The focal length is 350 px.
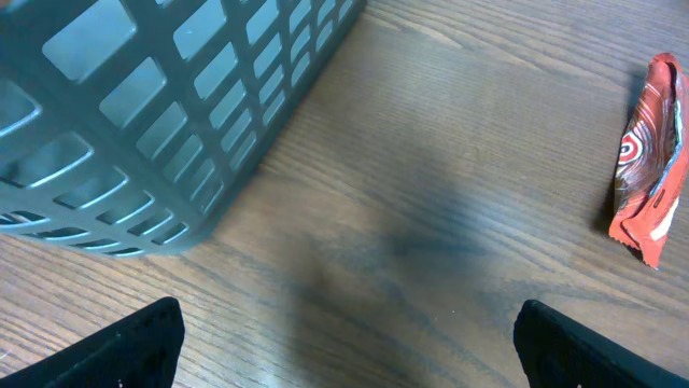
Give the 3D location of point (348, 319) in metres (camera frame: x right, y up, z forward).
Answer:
(0.001, -0.077, 0.215)

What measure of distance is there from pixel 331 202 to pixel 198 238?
0.295 feet

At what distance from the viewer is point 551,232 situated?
0.242m

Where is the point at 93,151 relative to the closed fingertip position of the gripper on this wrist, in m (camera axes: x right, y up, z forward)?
(-0.077, 0.047, 0.012)

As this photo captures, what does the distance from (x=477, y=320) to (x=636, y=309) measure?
0.105 m

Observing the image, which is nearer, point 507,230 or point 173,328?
point 173,328

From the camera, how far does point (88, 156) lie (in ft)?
0.352

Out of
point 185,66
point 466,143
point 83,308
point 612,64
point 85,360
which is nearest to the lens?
point 85,360

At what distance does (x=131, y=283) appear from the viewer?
0.720 ft

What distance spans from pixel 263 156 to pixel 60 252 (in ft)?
0.475

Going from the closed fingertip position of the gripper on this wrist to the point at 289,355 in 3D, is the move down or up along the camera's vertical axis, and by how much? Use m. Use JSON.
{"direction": "down", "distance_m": 0.061}

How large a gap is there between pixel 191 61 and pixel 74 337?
0.187 m

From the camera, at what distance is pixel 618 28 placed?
0.326m

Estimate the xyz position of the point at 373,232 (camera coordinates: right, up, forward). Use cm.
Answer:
(1.8, -2.5, 23.8)

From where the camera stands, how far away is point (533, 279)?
22.8cm

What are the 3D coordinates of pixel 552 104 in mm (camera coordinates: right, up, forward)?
(171, 75, 288)

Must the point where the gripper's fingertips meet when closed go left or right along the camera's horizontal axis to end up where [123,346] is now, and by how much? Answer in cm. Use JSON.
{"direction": "left", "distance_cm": 4.8}

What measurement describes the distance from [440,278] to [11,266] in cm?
27.5

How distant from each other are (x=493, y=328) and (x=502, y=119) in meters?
0.161

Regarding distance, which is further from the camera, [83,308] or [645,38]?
[645,38]

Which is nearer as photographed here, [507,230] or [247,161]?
[247,161]

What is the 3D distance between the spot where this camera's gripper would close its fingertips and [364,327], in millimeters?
128

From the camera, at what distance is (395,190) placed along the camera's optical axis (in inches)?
9.89

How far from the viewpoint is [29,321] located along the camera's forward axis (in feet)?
0.685

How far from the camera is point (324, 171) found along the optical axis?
25.6 cm

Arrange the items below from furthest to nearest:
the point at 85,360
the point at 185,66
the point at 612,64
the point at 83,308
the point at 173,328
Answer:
the point at 612,64 → the point at 83,308 → the point at 185,66 → the point at 173,328 → the point at 85,360

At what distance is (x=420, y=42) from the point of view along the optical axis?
0.312m
